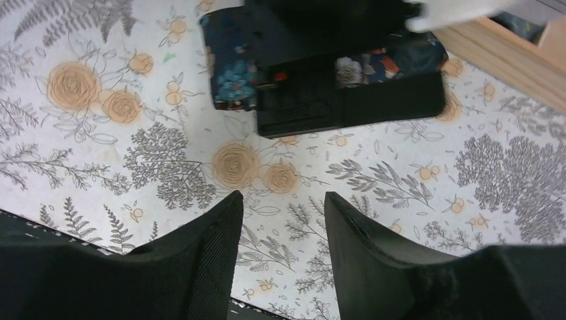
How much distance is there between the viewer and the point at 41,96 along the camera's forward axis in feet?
0.76

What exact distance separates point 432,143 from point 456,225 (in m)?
0.08

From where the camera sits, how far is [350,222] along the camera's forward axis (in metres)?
0.10

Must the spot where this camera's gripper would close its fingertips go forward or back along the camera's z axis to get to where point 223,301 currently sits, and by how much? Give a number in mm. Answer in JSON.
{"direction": "back", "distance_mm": 45}

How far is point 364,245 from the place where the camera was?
79mm

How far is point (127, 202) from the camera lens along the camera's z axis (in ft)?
0.79

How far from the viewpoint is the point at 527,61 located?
24.2 centimetres

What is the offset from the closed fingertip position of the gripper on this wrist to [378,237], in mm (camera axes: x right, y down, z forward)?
(28, 4, -63)

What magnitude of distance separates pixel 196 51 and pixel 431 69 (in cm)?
21.0

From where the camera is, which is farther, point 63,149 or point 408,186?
point 408,186

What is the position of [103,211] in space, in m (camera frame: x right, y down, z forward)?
(-0.153, 0.040, 0.240)

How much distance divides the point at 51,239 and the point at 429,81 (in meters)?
0.30

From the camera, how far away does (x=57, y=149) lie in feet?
0.77

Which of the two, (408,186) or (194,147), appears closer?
(194,147)

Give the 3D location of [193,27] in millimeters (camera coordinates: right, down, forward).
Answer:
(-79, -117, 246)

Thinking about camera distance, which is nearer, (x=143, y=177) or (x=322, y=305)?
(x=143, y=177)

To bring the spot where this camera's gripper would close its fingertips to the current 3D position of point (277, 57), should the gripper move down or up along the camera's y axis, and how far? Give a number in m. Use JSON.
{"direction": "up", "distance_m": 0.073}

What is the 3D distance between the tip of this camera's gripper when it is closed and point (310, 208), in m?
0.12

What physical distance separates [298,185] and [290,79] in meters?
0.12

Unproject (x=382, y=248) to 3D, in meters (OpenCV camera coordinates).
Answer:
(0.026, 0.023, 0.077)

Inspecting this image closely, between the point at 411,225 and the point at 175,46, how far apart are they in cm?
26.8

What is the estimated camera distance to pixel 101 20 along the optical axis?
236 mm

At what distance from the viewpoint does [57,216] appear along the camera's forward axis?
9.25 inches

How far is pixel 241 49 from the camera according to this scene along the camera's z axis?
19.4cm

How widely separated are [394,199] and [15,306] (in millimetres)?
276
